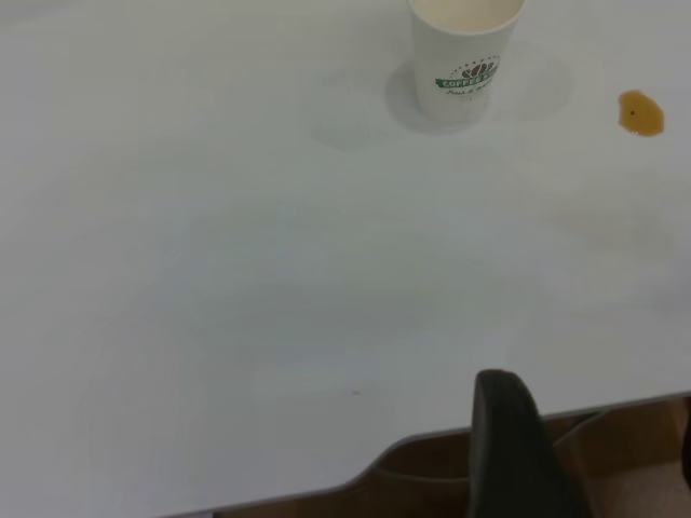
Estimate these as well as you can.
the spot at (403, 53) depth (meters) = 0.62
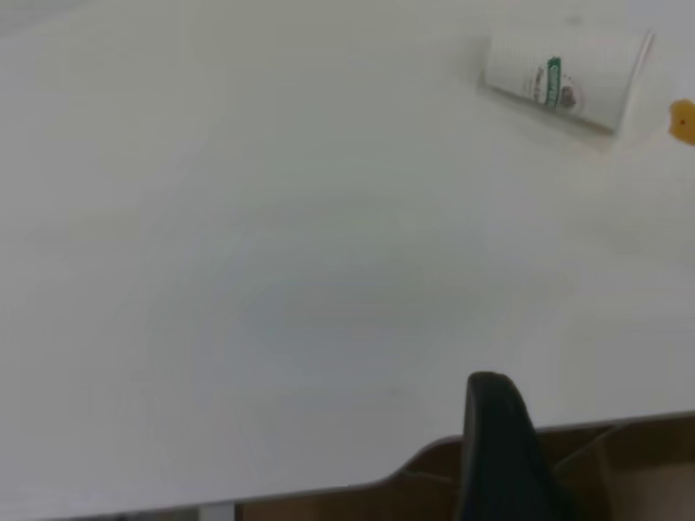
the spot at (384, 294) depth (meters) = 0.51
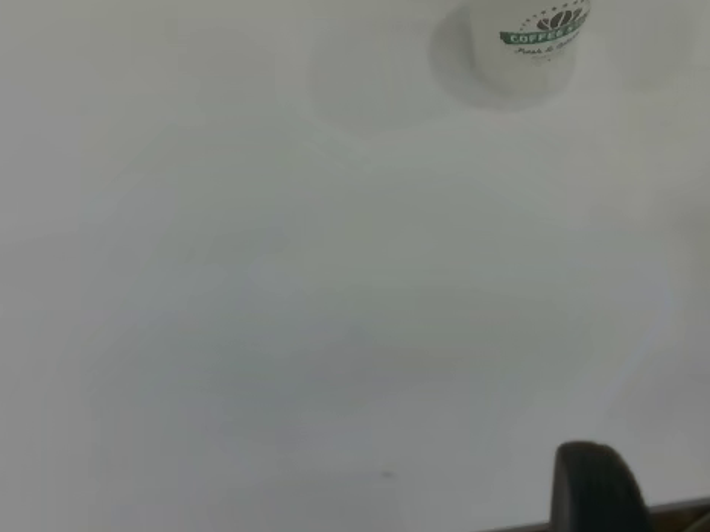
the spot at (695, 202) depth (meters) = 0.54
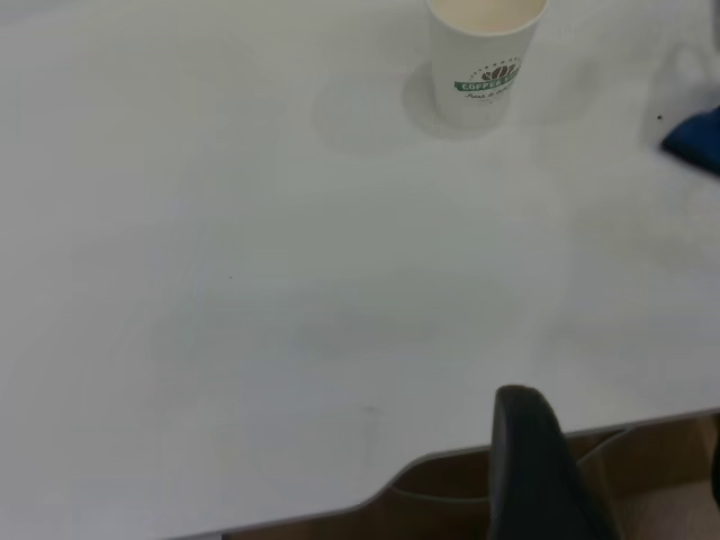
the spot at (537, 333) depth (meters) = 0.50
